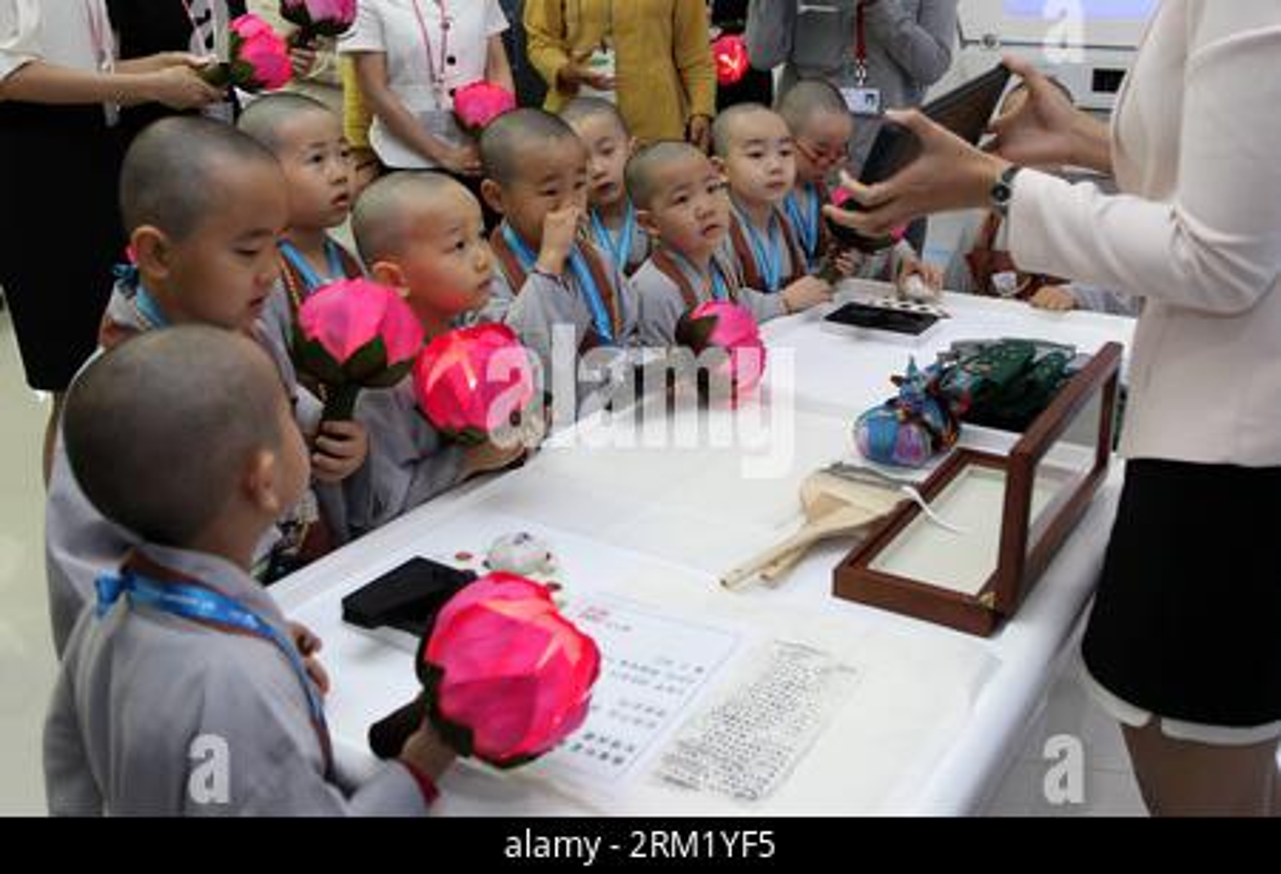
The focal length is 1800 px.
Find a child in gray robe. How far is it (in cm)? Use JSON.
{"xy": [197, 604], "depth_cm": 141.2}
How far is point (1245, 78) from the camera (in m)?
1.495
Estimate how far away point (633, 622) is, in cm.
174.7
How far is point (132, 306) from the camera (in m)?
1.907
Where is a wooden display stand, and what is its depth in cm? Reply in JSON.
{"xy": [994, 516], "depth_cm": 192.8}
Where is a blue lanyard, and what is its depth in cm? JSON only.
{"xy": [206, 613], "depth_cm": 141.3}
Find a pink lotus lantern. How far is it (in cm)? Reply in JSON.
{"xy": [508, 673], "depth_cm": 143.0}
